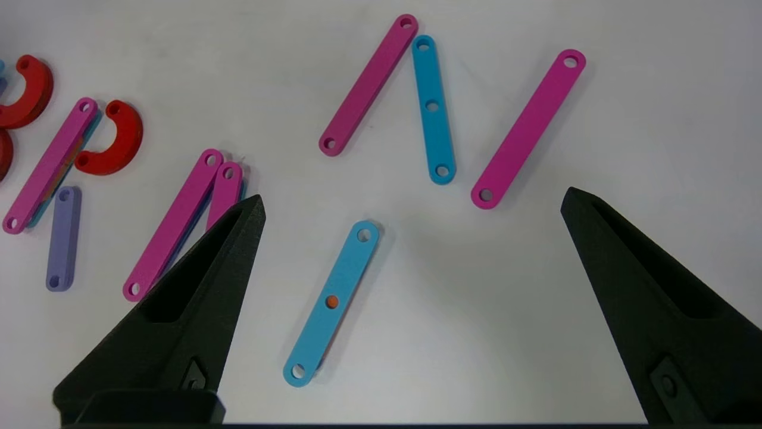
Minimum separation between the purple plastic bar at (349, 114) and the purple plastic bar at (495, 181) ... 0.097 m
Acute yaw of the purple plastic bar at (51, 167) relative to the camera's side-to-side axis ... 64 deg
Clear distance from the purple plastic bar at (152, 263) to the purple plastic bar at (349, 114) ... 0.077 m
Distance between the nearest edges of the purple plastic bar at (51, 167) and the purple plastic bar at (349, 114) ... 0.204 m
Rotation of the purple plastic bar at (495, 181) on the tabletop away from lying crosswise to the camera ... 56 deg
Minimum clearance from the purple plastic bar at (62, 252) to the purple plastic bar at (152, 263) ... 0.054 m
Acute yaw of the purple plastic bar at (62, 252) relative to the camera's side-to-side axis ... 88 deg
